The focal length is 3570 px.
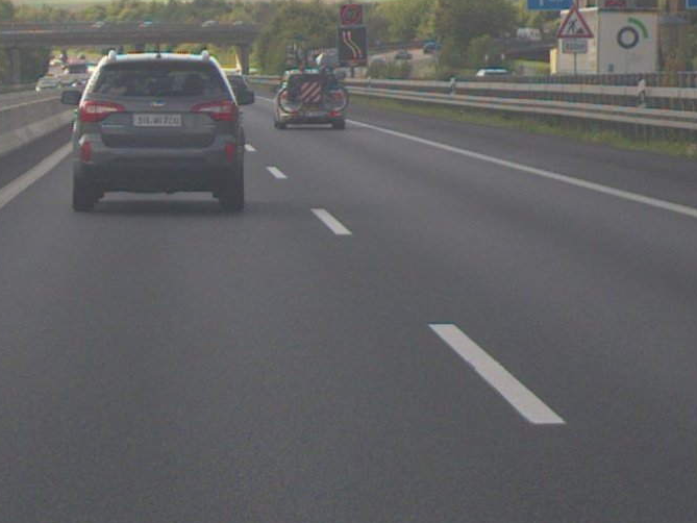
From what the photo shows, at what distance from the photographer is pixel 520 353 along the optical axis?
62.8 ft

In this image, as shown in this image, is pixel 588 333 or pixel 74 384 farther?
pixel 588 333

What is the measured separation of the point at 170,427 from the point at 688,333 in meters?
5.90

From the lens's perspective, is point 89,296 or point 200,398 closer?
point 200,398

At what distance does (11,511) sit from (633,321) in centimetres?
982

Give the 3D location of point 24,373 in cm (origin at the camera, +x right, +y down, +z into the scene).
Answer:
(-164, 56, 1808)

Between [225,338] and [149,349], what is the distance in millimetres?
927

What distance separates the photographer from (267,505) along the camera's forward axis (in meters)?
12.7

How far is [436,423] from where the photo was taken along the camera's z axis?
51.0 ft

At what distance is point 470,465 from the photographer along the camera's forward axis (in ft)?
45.7

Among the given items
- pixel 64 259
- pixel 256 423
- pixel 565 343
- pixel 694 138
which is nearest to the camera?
pixel 256 423

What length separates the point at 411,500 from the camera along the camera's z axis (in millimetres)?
12791

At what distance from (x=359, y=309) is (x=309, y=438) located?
305 inches

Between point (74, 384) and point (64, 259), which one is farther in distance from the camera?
point (64, 259)

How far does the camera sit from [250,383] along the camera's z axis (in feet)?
57.1

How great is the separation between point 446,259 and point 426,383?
1083 centimetres

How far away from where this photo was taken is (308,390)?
17.0 meters

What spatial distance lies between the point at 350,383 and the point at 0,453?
11.5 ft

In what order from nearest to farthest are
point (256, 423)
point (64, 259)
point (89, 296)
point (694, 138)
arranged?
point (256, 423)
point (89, 296)
point (64, 259)
point (694, 138)

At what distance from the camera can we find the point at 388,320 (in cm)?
2169

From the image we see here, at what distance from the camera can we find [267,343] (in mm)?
19860

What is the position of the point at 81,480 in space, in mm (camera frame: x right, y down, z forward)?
(-998, 815, 13394)

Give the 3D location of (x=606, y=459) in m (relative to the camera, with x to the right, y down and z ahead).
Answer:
(1.03, 0.79, 14.40)
